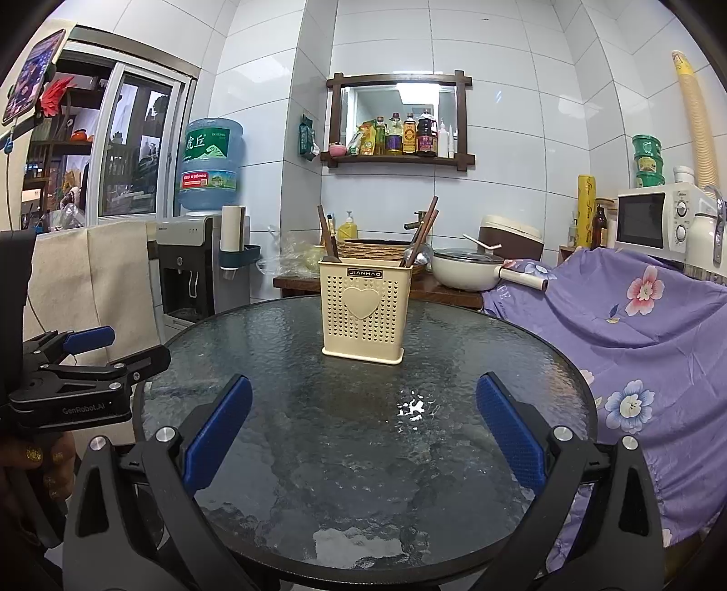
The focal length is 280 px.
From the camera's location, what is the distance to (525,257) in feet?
3.368

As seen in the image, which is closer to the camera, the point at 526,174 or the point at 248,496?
the point at 248,496

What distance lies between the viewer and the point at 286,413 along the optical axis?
30.4cm

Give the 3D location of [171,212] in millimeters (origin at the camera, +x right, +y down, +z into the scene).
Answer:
(-888, -375, 1043)

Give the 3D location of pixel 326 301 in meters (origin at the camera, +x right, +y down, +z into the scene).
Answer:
(-0.057, 0.013, 0.441)

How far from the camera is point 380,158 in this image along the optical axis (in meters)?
1.242

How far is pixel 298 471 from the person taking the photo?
0.713 feet

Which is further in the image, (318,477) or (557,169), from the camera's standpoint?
(557,169)

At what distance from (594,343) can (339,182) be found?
134.1 cm

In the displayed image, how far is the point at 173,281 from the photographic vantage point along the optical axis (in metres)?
0.996

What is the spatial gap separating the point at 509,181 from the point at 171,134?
1650 mm

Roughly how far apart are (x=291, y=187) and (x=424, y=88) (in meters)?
0.896

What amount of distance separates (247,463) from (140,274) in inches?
42.60

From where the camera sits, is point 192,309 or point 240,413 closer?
point 240,413

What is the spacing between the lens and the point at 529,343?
519 millimetres

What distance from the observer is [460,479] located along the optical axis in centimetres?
20.7

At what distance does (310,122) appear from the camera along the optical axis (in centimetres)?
113.7
